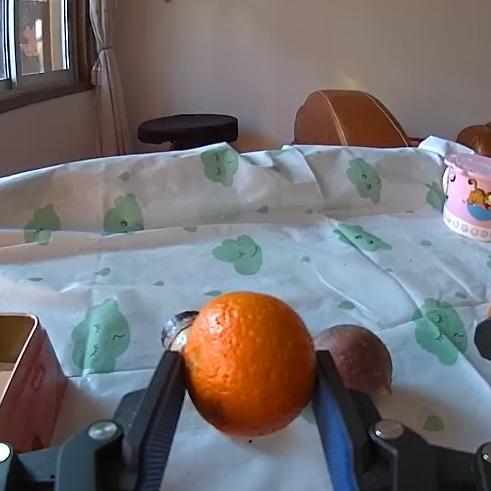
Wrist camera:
- Would light from a torch held at the purple-brown round fruit seen at (364,365) have to travel left or right across the picture to reach the small orange fruit seen at (248,354)?
- Left.
- With +z pointing forward from the camera, does the purple-brown round fruit seen at (364,365) have the lesser z coordinate compared with the small orange fruit seen at (248,354)?
- No.
- The purple-brown round fruit seen at (364,365) would vanish from the frame earliest under a pan in which direction, left or right?
- Left.
